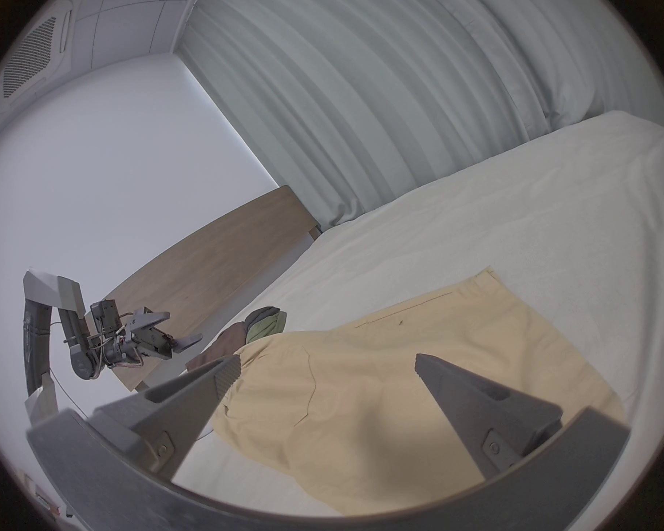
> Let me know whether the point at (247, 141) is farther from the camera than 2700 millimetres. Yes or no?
no
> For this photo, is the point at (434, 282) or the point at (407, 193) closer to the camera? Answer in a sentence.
The nearer to the camera, of the point at (434, 282) and the point at (407, 193), is the point at (434, 282).
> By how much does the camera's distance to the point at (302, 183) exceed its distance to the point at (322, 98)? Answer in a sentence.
Subtracting the depth of the point at (322, 98) from that of the point at (302, 183) gives 399 millimetres.
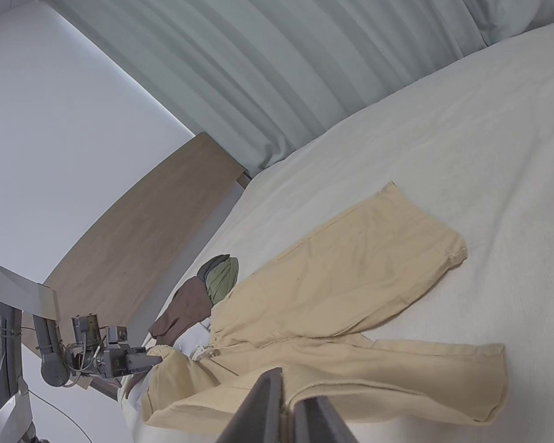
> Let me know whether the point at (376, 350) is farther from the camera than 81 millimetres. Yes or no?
yes
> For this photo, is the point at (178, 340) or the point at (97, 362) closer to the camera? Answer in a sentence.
The nearer to the camera, of the point at (178, 340) and the point at (97, 362), is the point at (97, 362).
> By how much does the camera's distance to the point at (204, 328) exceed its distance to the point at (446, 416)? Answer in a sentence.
Subtracting the depth of the point at (446, 416) from that of the point at (204, 328) gives 389 millimetres.
